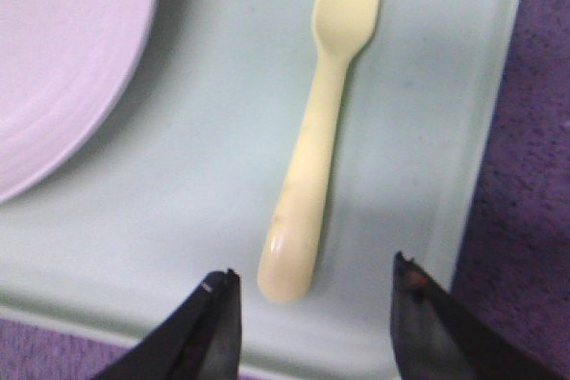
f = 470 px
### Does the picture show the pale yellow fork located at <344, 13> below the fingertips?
No.

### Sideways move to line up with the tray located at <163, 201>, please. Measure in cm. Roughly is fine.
It's 6 cm to the left.

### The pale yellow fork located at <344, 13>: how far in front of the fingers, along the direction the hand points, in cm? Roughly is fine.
Roughly 11 cm.

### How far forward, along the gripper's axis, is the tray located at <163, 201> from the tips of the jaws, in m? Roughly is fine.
Around 0.09 m forward.

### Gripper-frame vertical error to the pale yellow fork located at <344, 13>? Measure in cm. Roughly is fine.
It's 6 cm up in the gripper's frame.

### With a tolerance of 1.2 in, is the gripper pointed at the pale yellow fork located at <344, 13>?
No.

